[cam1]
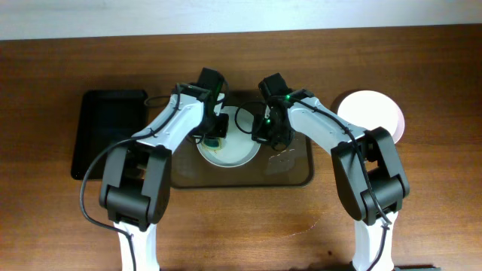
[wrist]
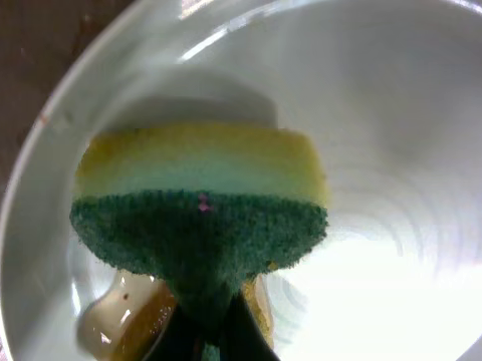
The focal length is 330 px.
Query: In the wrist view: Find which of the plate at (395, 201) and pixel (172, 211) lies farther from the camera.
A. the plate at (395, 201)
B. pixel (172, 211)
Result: A. the plate at (395, 201)
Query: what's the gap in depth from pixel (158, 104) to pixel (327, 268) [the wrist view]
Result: 30 millimetres
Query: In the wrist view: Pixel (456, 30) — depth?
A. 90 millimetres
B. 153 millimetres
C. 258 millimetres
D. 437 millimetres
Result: A. 90 millimetres
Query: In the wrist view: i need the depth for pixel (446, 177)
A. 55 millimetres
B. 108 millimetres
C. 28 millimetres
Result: B. 108 millimetres
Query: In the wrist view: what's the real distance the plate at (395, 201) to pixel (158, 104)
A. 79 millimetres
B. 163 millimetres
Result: A. 79 millimetres
